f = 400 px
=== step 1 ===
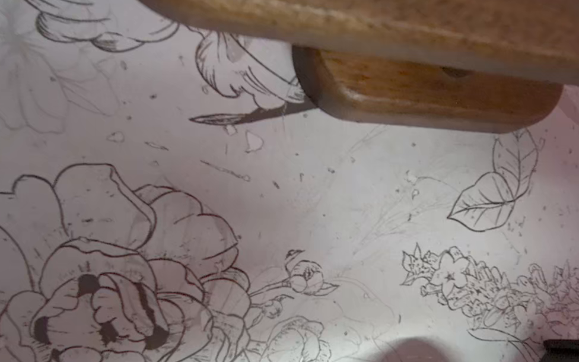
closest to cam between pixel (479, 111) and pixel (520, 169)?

Pixel (479, 111).

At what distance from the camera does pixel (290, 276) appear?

~15.9 centimetres.

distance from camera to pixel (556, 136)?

~20.2 centimetres.

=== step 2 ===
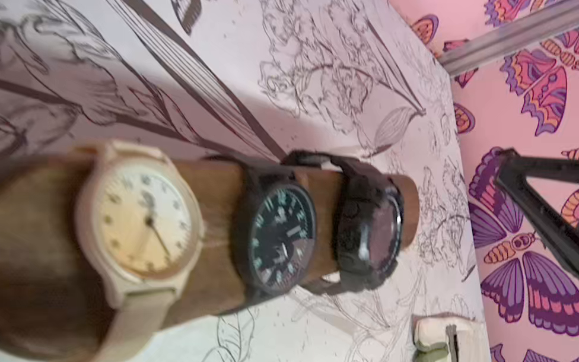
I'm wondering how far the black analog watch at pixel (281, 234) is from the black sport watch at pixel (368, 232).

~5.1 centimetres.

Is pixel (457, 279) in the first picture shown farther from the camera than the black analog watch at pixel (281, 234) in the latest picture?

Yes.

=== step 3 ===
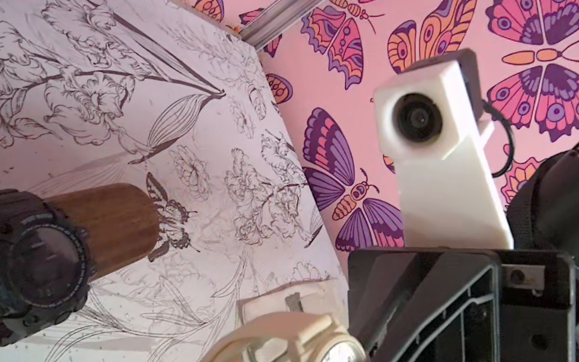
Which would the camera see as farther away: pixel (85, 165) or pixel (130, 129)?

Pixel (130, 129).

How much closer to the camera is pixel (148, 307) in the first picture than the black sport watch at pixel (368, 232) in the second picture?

3.6 centimetres.

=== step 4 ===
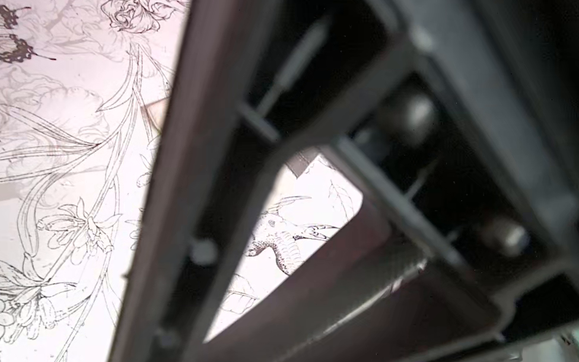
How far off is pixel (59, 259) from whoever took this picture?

~27.7 centimetres.

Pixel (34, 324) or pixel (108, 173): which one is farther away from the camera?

Pixel (108, 173).

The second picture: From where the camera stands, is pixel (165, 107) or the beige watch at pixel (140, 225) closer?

The beige watch at pixel (140, 225).

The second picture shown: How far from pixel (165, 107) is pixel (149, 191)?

~14.0 centimetres.

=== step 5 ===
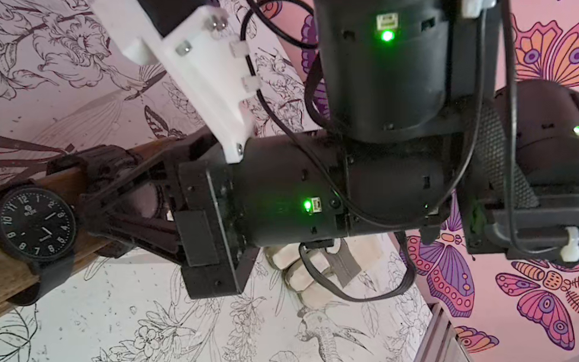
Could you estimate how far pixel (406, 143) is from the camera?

~18.3 centimetres.

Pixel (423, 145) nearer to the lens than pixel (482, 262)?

Yes.

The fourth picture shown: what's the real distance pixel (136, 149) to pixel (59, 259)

~10.8 centimetres.

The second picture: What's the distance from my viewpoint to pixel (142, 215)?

~10.7 centimetres.

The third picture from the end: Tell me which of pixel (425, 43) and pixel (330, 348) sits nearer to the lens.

Pixel (330, 348).

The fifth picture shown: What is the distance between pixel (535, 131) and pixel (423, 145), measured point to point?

~5.7 centimetres.

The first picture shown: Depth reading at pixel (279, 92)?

~16.8 centimetres.

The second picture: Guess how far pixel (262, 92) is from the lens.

~31.1 centimetres.

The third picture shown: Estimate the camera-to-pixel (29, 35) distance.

~38.8 centimetres.

